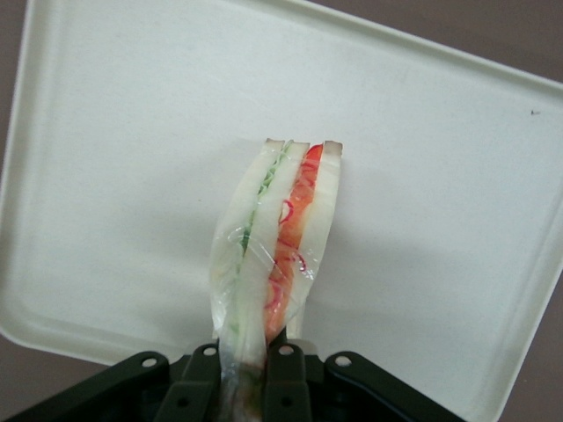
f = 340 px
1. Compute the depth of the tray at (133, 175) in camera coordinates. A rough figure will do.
Approximately 23 centimeters.
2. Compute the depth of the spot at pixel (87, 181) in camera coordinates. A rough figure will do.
Approximately 23 centimeters.
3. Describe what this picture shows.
A black gripper holds a sandwich in clear plastic wrap over a white tray on a brownish surface.
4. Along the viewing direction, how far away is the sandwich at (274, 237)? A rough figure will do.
Approximately 15 centimeters.
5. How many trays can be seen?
There is one tray.
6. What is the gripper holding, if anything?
A wrapped sandwich
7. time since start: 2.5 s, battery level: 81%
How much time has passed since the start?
2.5 s
